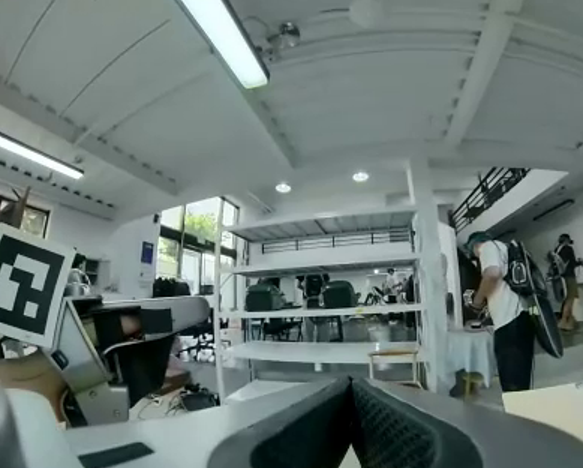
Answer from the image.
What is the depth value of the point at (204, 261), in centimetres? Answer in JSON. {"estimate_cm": 658.4}
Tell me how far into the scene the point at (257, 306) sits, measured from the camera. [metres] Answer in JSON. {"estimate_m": 2.096}
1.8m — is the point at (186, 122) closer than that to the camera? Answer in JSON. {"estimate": false}
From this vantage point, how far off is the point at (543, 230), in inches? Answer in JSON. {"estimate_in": 119.7}
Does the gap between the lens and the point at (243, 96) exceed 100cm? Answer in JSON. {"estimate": true}
